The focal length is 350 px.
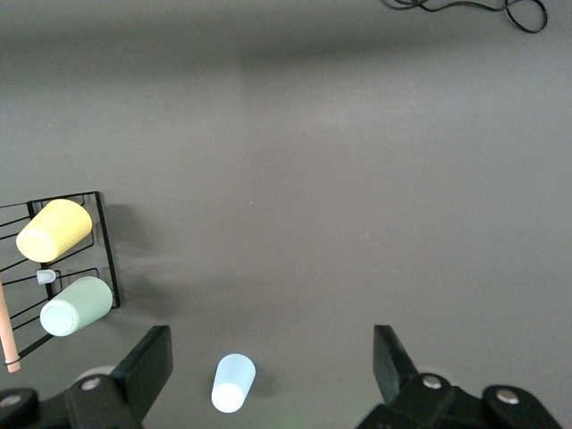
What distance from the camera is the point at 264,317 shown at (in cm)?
66.4

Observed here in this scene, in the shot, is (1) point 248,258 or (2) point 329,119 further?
(1) point 248,258

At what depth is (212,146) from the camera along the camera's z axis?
61.7 cm

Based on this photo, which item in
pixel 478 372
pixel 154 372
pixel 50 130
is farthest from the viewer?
pixel 478 372

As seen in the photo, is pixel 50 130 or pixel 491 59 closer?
pixel 491 59

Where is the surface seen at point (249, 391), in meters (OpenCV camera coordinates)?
(-0.077, 0.353, 0.690)

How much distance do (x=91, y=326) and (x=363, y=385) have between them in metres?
0.550

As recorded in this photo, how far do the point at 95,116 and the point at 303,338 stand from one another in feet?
1.845

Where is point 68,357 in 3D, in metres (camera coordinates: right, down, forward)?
(-0.443, 0.284, 0.689)

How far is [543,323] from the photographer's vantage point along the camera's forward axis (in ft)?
2.137

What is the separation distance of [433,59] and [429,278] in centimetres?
38.8

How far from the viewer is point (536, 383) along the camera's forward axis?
0.670 meters

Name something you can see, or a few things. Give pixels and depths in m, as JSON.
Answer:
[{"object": "blue cup", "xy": [234, 383], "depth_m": 0.600}]

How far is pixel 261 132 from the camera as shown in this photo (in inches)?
24.06

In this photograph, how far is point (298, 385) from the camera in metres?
0.685

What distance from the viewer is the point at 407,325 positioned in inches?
25.95

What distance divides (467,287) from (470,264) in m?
0.043

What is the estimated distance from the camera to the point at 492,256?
634mm
